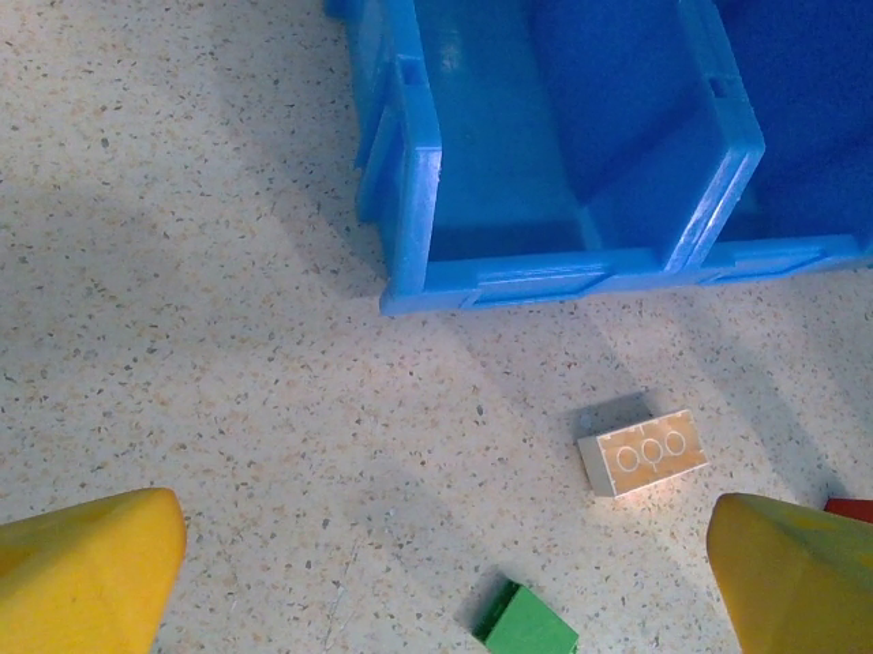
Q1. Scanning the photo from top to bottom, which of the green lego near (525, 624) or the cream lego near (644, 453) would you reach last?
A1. The green lego

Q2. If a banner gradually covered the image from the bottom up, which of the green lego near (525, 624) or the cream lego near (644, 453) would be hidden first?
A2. The green lego

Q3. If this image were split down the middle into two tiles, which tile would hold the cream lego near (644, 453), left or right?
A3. Right

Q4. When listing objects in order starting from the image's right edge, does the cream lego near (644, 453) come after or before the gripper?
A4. Before

